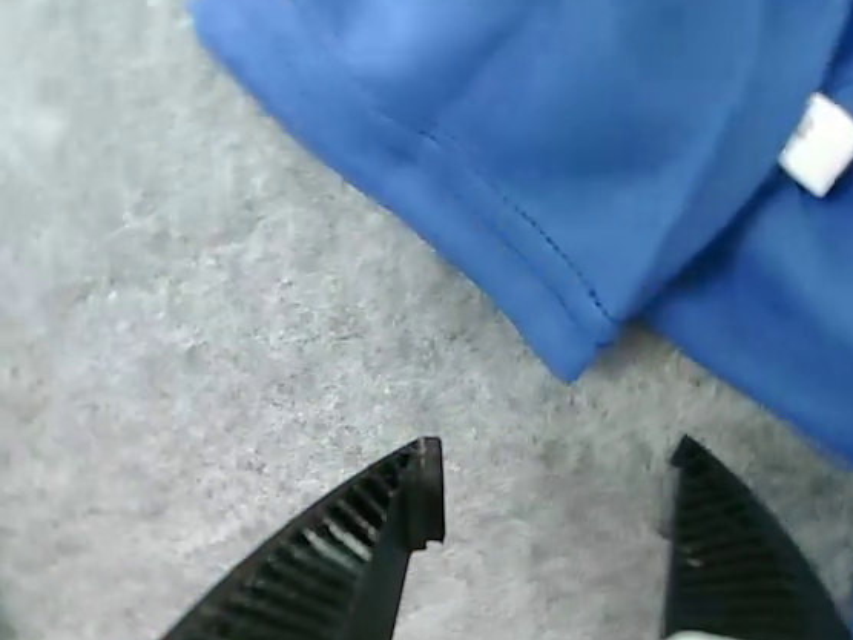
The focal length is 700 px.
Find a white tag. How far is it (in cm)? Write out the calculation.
Position in the image: (821, 145)
Edges: (798, 127), (847, 167)
Size in the image = √((847 − 798)² + (167 − 127)²) = 63 px
True size ≈ 1.1 cm
Depth = focal length × true size ÷ size in the image = 700 × 1.1 ÷ 63 = 12.2 cm
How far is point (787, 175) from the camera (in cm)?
13.4
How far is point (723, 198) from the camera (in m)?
0.130
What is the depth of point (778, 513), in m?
0.164
